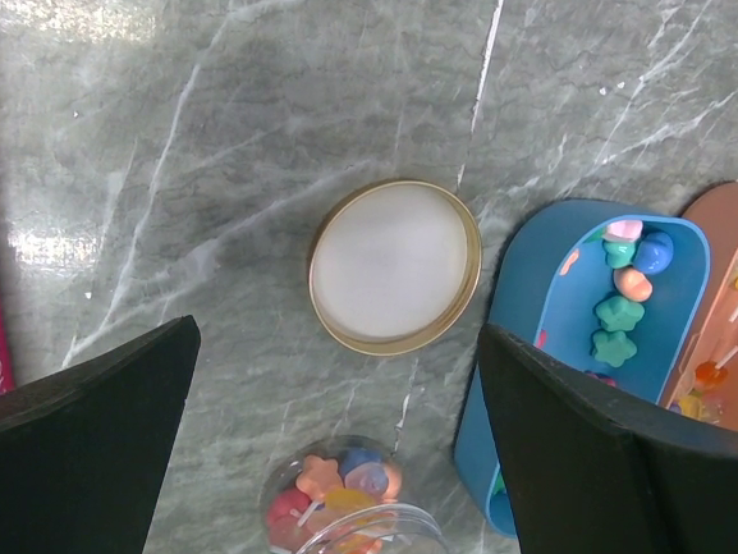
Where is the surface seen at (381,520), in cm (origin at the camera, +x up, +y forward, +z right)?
(-11.2, 23.2, 0.6)

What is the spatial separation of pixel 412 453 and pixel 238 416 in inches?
4.23

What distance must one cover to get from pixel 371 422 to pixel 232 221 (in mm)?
135

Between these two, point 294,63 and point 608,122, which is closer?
point 294,63

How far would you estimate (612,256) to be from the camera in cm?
27.4

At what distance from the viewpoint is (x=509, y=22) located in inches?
8.52

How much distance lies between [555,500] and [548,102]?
0.198 metres

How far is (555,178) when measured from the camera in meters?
0.255

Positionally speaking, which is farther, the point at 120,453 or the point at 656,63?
the point at 656,63

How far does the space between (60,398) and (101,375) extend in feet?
0.040

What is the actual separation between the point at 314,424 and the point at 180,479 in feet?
0.229

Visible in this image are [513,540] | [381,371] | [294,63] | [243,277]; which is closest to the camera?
[294,63]

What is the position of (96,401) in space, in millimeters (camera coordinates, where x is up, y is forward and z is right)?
(-23, 91, -51)

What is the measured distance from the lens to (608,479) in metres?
0.073

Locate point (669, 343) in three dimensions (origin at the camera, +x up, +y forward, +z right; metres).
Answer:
(-0.036, 0.274, 0.163)

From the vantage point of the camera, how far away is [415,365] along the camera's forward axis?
26.8cm

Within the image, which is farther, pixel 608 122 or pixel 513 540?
pixel 513 540

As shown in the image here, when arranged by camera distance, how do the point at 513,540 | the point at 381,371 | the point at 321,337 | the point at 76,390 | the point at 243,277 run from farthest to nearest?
1. the point at 513,540
2. the point at 381,371
3. the point at 321,337
4. the point at 243,277
5. the point at 76,390

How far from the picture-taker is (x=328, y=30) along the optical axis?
0.629 feet

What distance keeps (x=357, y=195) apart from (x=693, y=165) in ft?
0.668

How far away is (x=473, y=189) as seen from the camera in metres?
0.241

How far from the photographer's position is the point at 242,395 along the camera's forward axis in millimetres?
238

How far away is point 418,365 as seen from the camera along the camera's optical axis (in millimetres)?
269
